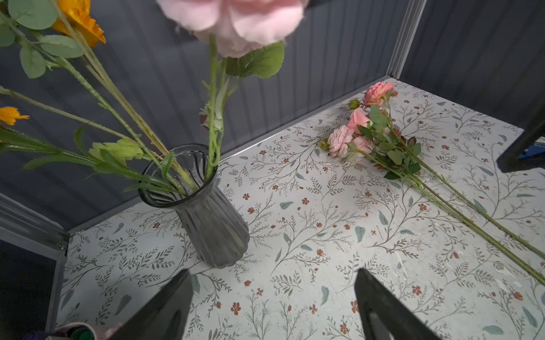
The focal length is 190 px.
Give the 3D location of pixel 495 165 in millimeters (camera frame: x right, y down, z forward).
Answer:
(524, -9, 447)

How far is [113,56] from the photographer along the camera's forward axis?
1.118ft

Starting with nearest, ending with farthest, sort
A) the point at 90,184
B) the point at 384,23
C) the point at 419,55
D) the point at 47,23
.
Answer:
the point at 47,23 < the point at 90,184 < the point at 384,23 < the point at 419,55

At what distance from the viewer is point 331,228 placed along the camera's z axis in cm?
39.5

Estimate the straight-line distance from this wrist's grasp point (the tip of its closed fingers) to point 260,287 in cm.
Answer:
28.6

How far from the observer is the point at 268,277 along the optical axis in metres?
0.349

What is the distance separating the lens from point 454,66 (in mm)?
632

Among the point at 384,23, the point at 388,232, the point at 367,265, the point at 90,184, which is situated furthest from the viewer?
the point at 384,23

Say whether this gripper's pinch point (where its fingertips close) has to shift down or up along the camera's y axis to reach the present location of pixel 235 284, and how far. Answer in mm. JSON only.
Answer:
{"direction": "down", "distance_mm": 145}

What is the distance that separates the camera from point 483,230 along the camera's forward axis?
361 mm

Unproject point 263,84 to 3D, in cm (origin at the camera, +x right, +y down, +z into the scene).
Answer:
(-2.4, -22.3, 53.3)

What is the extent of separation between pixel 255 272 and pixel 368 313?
30.9 cm

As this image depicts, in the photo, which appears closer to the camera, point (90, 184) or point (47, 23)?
point (47, 23)

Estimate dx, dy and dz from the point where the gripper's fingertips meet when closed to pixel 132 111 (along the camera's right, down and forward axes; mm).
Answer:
(-172, -117, 138)

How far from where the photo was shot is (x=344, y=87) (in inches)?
27.95

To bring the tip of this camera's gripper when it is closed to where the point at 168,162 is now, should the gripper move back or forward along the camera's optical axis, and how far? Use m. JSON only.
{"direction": "forward", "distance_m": 0.131}

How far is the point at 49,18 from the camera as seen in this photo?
0.180 metres

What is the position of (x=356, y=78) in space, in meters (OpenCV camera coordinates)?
(0.316, -0.323, 0.717)

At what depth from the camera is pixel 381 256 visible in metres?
0.351

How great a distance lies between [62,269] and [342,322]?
574 mm

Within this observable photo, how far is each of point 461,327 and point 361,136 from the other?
355mm

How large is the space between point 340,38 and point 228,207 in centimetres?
57.5

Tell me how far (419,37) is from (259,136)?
66.7 centimetres

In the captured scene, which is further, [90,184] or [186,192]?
[90,184]

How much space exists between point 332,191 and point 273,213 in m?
0.147

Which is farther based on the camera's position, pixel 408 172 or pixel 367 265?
pixel 408 172

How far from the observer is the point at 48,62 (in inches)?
7.55
